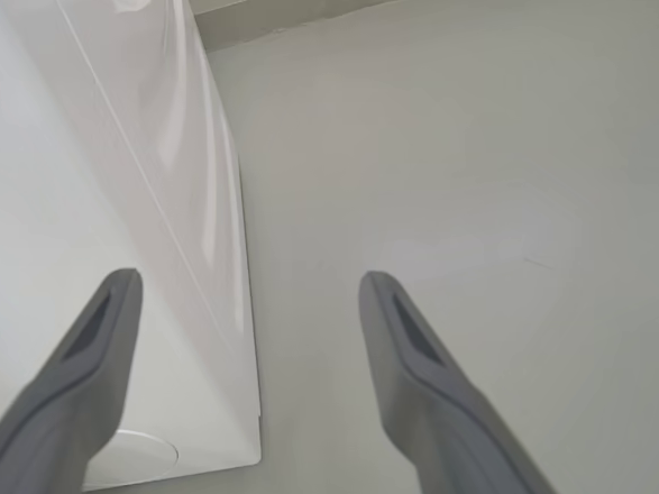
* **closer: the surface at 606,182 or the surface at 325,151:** The surface at 606,182.
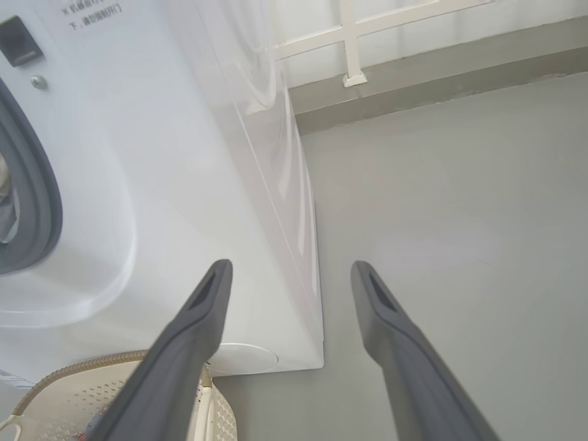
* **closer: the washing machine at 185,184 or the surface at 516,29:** The washing machine at 185,184.
